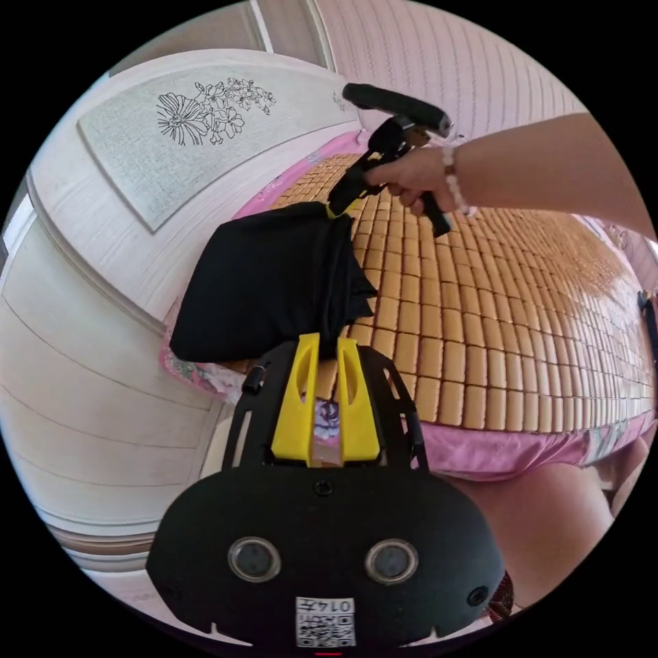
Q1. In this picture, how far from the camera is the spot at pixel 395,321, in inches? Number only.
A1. 9.4

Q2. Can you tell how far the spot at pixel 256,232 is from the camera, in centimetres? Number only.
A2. 30.3

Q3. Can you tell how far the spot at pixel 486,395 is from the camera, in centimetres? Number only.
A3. 17.6

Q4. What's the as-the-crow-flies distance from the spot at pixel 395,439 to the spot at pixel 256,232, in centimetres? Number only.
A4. 36.3

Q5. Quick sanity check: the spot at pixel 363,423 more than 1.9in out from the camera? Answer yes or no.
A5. yes

